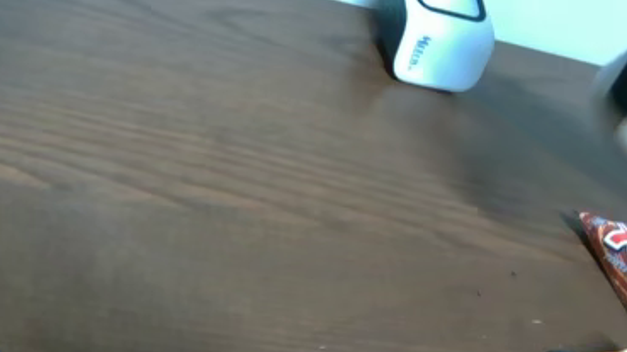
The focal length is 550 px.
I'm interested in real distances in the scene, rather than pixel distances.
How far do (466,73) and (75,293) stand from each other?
0.398m

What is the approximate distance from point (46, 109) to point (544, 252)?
34.8 centimetres

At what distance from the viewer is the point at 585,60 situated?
720 millimetres

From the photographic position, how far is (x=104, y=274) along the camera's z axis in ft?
0.866

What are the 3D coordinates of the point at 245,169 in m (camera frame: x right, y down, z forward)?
(-0.045, -0.004, 0.358)

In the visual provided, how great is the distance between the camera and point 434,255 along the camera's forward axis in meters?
0.355

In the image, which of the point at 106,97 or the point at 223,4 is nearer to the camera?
the point at 106,97

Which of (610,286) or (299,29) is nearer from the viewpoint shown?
(610,286)

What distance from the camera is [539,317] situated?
34.6 centimetres

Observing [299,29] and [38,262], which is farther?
[299,29]

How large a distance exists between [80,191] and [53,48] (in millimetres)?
148

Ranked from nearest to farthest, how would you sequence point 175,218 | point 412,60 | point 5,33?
1. point 175,218
2. point 5,33
3. point 412,60

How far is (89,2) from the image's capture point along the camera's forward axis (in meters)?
0.450

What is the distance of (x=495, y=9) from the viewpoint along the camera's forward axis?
657 mm

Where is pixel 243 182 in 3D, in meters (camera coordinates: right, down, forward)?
(-0.045, 0.004, 0.347)

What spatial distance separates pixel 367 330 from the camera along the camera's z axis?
0.963 feet

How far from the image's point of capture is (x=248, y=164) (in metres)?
0.363

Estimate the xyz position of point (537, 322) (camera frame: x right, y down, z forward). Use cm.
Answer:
(13.4, 8.8, 34.1)

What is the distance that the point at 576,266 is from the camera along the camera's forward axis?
1.302ft

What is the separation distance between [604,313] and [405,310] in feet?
0.476

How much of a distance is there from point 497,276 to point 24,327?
276 mm

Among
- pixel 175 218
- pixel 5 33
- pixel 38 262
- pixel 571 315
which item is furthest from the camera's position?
pixel 5 33

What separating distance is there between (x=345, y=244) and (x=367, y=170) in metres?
0.079
